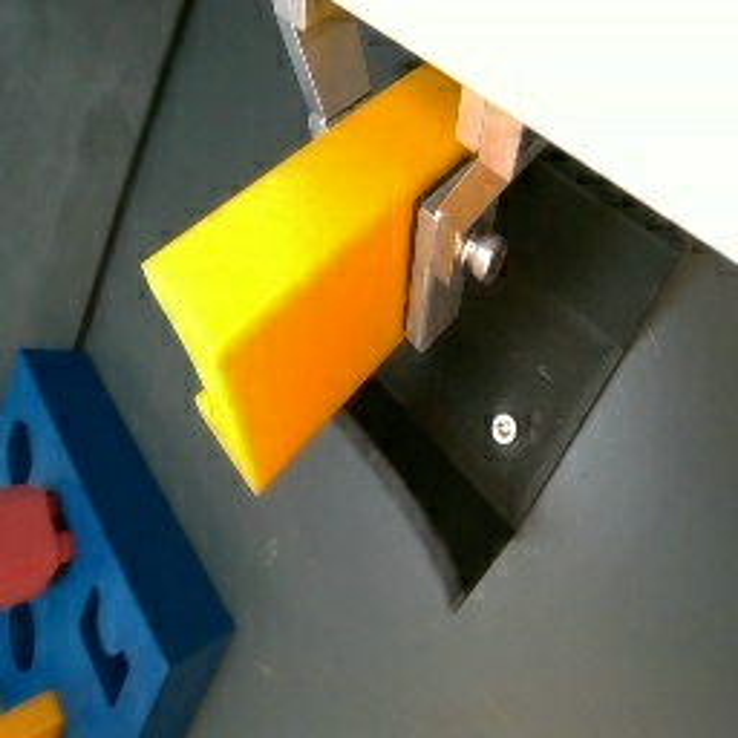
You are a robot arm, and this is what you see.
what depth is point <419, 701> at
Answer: 22.1 centimeters.
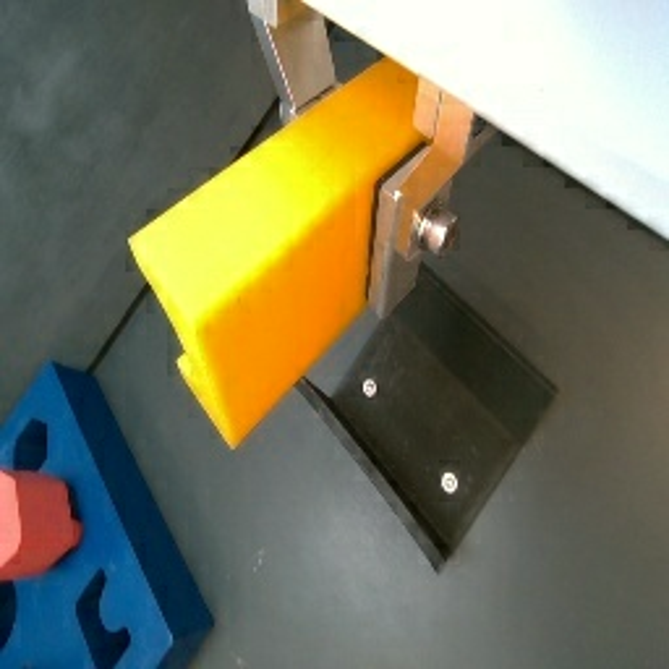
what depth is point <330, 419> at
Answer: 26.0 centimeters.
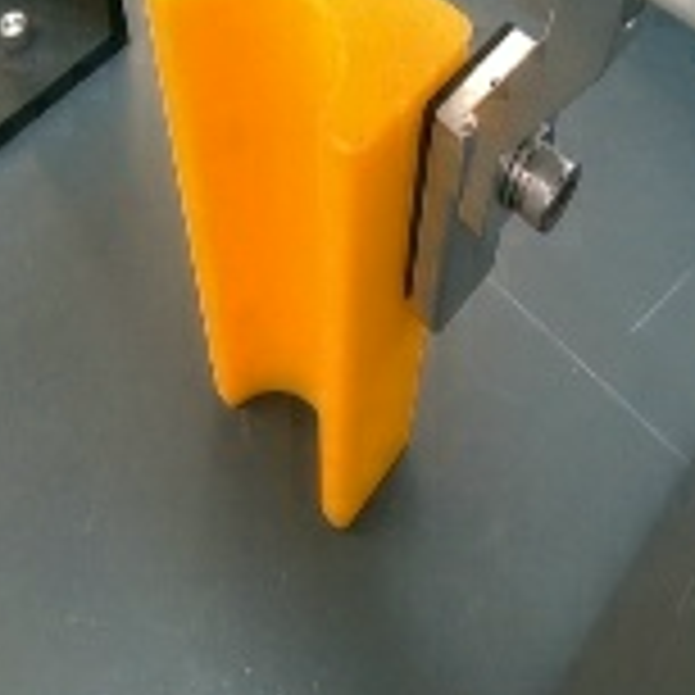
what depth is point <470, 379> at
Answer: 20.0 centimeters.
